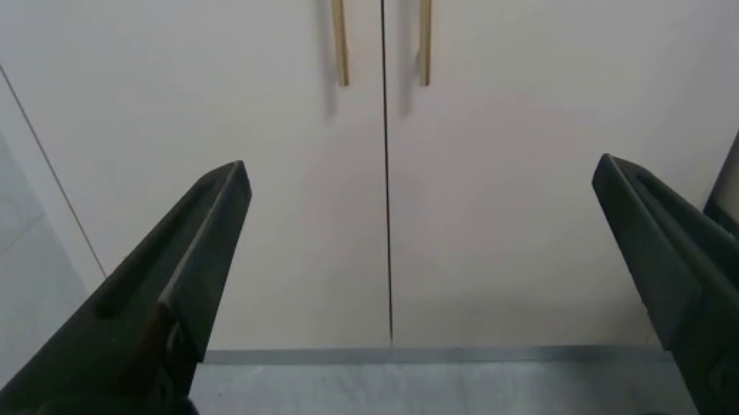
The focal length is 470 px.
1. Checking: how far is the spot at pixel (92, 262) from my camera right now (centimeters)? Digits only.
65.8
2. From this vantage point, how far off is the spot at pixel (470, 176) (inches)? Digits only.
21.8
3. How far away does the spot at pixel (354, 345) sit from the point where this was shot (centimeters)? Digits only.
75.1
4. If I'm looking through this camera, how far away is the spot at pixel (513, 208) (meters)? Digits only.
0.580
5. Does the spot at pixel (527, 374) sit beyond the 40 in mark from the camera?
No.
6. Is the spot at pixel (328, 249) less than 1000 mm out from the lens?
Yes.
